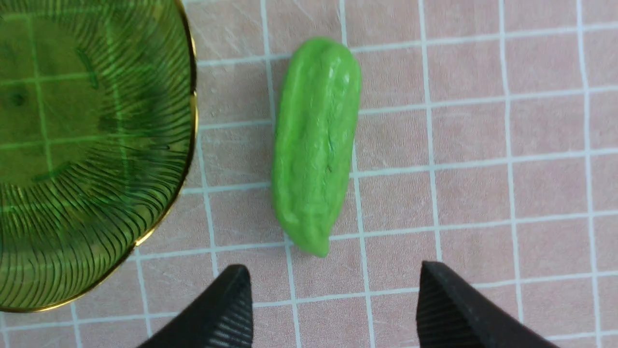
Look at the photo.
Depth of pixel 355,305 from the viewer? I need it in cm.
approx. 28.8 cm
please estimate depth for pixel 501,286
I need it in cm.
approx. 28.6 cm
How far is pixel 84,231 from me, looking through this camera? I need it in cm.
approx. 27.1 cm
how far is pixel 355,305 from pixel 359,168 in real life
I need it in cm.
approx. 9.0 cm
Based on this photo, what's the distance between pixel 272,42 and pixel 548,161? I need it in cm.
approx. 19.0 cm
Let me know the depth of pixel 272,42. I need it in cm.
approx. 27.0 cm
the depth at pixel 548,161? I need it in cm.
approx. 27.9 cm
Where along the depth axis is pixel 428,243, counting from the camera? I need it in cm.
approx. 28.3 cm
